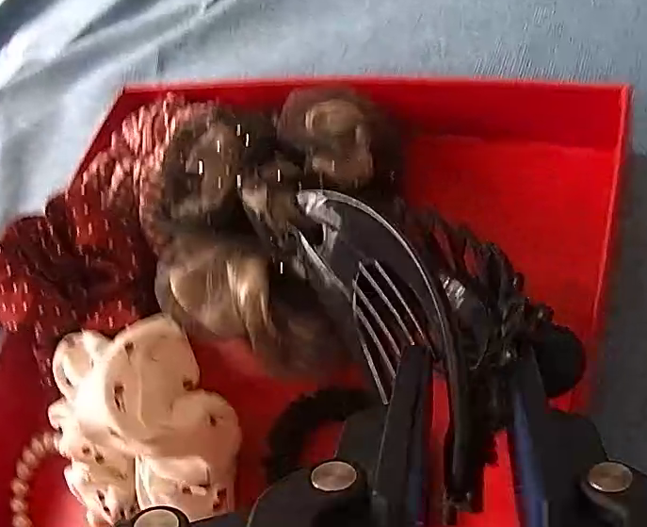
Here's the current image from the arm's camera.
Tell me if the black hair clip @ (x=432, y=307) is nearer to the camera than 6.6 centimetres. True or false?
False.
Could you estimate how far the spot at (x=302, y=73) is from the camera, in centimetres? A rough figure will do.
27 centimetres.
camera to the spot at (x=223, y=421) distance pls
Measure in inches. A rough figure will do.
7 inches.
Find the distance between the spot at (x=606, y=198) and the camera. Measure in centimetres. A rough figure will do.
17 centimetres.
